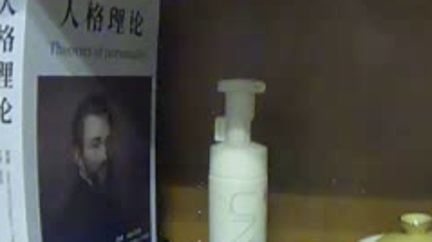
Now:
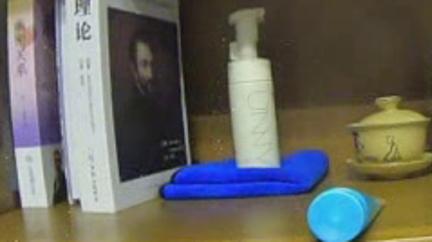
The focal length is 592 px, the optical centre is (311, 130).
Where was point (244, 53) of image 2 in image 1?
[233, 136]
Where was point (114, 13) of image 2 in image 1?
[49, 82]
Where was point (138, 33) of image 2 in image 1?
[87, 102]
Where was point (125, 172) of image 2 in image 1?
out of view
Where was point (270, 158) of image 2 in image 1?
out of view
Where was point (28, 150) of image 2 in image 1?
out of view
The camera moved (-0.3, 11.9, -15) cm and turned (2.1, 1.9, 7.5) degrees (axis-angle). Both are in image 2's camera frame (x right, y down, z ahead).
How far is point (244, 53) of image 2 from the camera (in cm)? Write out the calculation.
Match in image 1: (233, 136)
Lens distortion: too large to triangulate
Depth ≈ 58.4 cm
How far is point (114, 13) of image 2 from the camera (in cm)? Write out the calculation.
Match in image 1: (49, 82)
Lens distortion: too large to triangulate
Depth ≈ 49.4 cm
